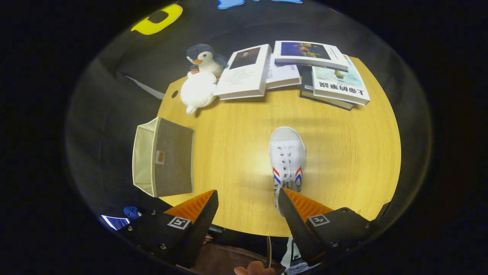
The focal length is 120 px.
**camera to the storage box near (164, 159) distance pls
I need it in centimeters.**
approximately 30.5 cm

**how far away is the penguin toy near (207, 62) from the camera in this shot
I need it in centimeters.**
approximately 34.9 cm

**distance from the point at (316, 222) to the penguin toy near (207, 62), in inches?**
approximately 20.9 in

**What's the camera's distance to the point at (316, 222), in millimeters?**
approximately 60 mm

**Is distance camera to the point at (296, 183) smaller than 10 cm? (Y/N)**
N

